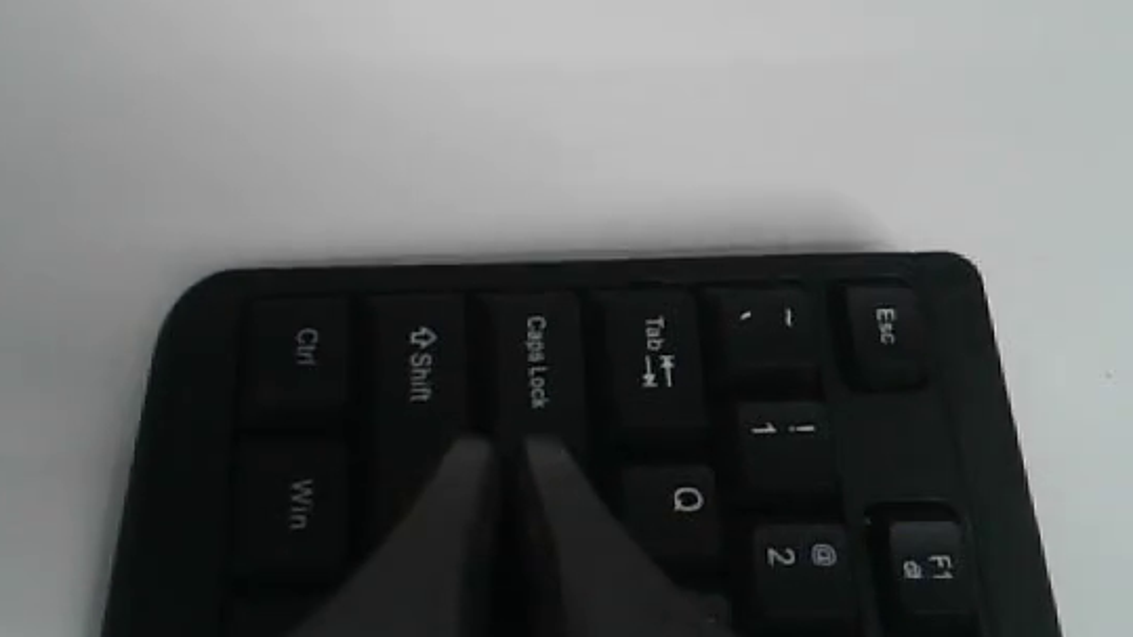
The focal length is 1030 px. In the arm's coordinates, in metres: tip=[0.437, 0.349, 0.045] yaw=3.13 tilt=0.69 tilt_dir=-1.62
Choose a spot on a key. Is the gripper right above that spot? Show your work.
Key: pixel (295, 341)
Where the gripper would land: (485, 588)
Error right in the picture ≈ -0.031 m
Error up in the picture ≈ 0.038 m
Picture right, in the arm's axes = (cos(yaw), sin(yaw)) = (cos(3.13), sin(3.13)) = (-1.000, 0.012)
Picture up, in the arm's axes = (-sin(yaw), cos(yaw)) = (-0.012, -1.000)
Move = error right · picture right + error up · picture up = -0.031 · (-1.000, 0.012) + 0.038 · (-0.012, -1.000) = (0.031, -0.038) m
Target = tip + move = (0.437, 0.349) + (0.031, -0.038) = (0.468, 0.311) m
Length of the move = √(0.031² + (-0.038)²) = 0.049 m
Lined up (within 0.02 m)? 0.049 ≥ 0.02, so no
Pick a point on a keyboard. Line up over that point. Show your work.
Keyboard: pixel (791, 423)
Where the gripper would land: (485, 588)
Error right in the picture ≈ 0.048 m
Error up in the picture ≈ 0.025 m
Picture right, in the arm's axes = (cos(yaw), sin(yaw)) = (cos(3.13), sin(3.13)) = (-1.000, 0.012)
Picture up, in the arm's axes = (-sin(yaw), cos(yaw)) = (-0.012, -1.000)
Move = error right · picture right + error up · picture up = 0.048 · (-1.000, 0.012) + 0.025 · (-0.012, -1.000) = (-0.048, -0.024) m
Target = tip + move = (0.437, 0.349) + (-0.048, -0.024) = (0.389, 0.325) m
Length of the move = √((-0.048)² + (-0.024)²) = 0.054 m
Already lined up (within 0.02 m)? 0.054 ≥ 0.02, so no
